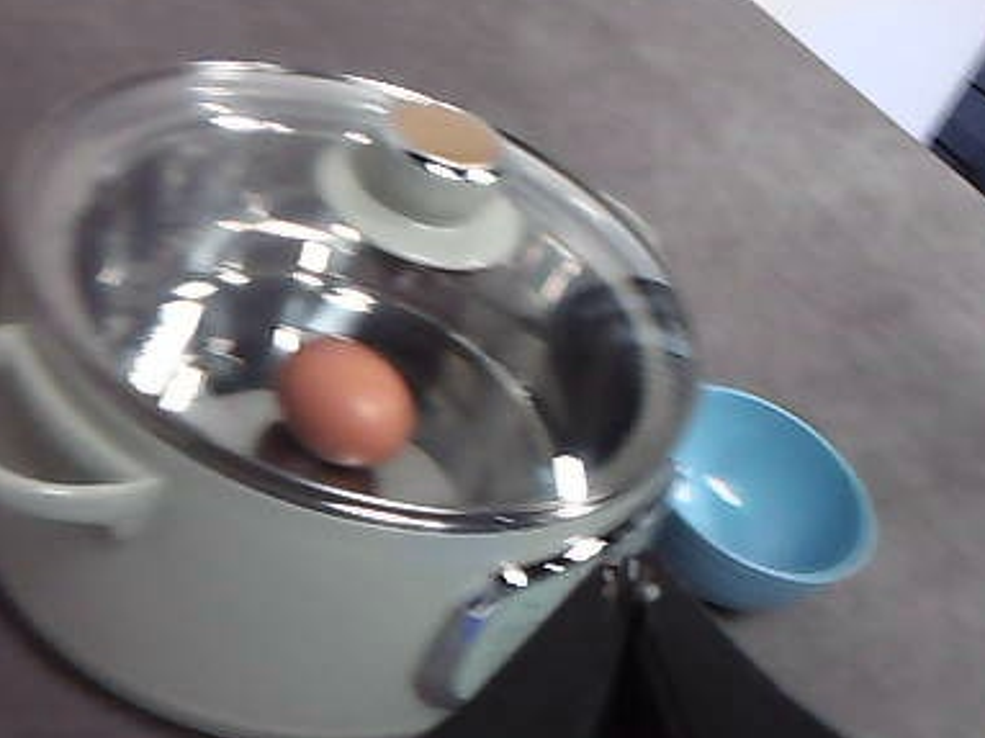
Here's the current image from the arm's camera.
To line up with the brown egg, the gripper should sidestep left.
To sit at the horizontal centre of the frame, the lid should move right.
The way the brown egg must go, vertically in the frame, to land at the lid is up.
